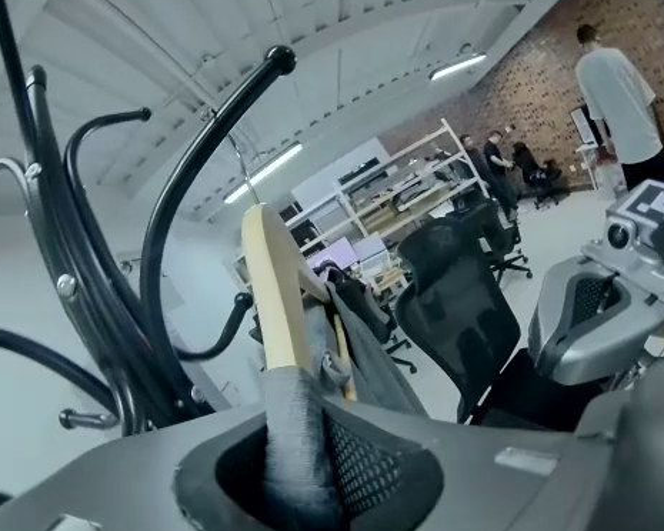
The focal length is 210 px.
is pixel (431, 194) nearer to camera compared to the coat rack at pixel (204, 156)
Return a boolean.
false

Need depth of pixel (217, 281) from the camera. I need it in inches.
About 96.0 inches from the camera.

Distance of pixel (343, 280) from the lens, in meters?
Maybe 1.614 meters.

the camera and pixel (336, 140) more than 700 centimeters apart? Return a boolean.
false

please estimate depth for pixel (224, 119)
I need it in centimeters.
Estimated at 9.7 centimeters.

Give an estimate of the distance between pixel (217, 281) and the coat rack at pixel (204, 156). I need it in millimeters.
Close to 2715 millimeters.

